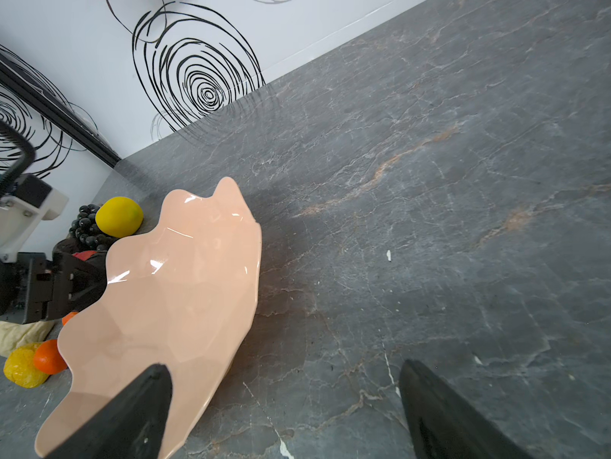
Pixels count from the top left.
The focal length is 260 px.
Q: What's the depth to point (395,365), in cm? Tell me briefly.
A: The distance from the camera to point (395,365) is 17.4 centimeters.
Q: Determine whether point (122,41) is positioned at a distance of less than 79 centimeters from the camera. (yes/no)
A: yes
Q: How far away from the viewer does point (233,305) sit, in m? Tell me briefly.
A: The range from the camera to point (233,305) is 0.245 meters.
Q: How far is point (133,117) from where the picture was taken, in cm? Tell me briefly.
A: The distance from the camera to point (133,117) is 66.9 centimeters.
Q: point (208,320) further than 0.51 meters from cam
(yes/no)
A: no
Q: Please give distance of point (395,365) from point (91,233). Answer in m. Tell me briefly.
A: A string stretched from point (395,365) to point (91,233) would measure 0.545 meters.
